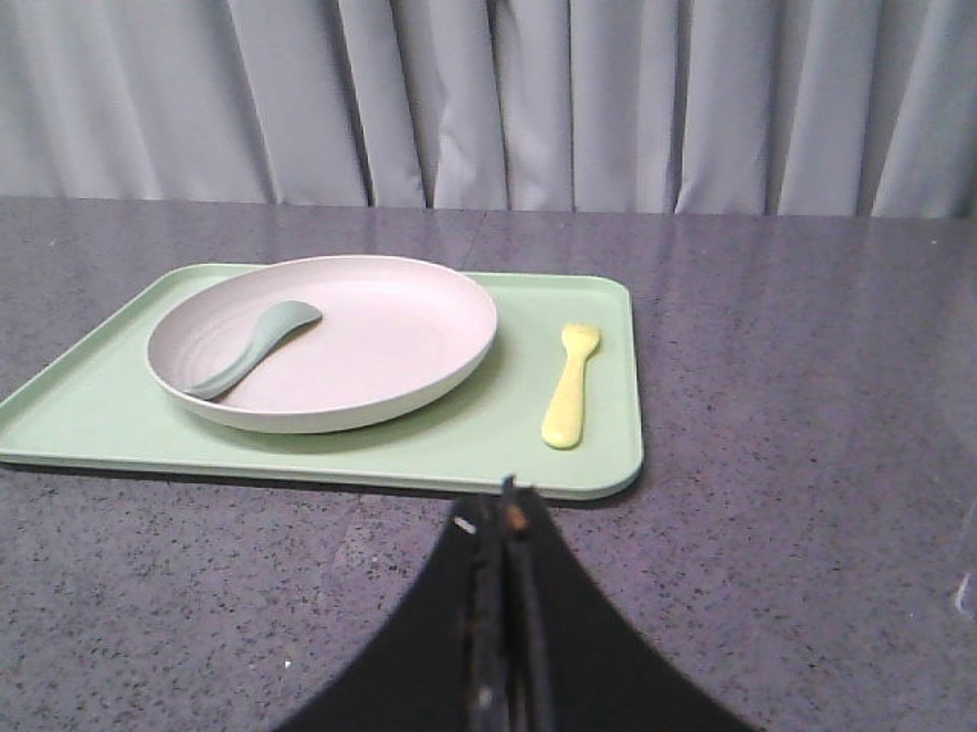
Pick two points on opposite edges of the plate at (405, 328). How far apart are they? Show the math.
Real size ≈ 21.5 cm
Opposite edges: (149, 363), (496, 325)
Apparent size = sqrt((496 - 149)^2 + (363 - 325)^2) = 349 px
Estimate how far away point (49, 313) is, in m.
0.594
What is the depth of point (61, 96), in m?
0.819
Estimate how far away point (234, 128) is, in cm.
80.0
